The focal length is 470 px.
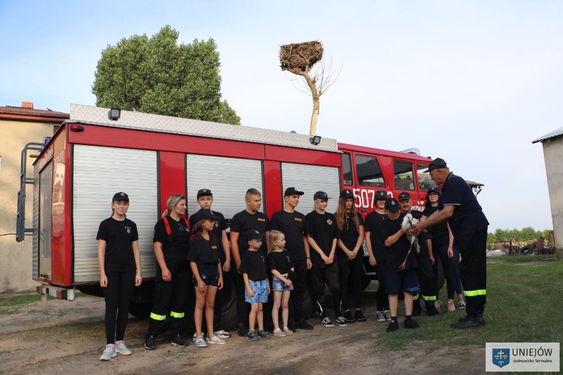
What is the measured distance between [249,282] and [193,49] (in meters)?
17.6

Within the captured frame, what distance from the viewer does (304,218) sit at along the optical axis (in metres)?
6.61

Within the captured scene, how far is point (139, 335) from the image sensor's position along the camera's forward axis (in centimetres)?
662

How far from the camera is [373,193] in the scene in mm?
8469

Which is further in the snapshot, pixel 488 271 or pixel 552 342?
pixel 488 271

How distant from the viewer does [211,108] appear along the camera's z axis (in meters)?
21.8

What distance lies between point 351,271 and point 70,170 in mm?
4049

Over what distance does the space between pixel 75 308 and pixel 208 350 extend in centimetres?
549

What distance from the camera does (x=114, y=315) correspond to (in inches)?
204

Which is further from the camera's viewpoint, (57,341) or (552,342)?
(57,341)

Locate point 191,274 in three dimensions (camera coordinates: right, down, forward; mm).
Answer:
(-1101, 1069, 5805)

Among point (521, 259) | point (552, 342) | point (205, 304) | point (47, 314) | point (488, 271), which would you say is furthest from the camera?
point (521, 259)

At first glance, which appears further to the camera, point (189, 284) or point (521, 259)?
point (521, 259)

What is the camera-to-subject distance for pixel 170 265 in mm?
5570

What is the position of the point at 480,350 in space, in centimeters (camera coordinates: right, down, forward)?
(185, 152, 439)

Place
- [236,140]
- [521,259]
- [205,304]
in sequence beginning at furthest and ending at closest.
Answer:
[521,259], [236,140], [205,304]

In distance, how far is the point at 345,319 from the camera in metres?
6.66

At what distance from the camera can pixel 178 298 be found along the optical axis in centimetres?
566

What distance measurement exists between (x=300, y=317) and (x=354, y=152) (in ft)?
10.9

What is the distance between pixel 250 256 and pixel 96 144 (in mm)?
2300

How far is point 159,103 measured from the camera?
19.9 meters

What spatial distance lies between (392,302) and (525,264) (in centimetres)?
1365

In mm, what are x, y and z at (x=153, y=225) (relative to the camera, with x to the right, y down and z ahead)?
(-1601, 476, 5910)
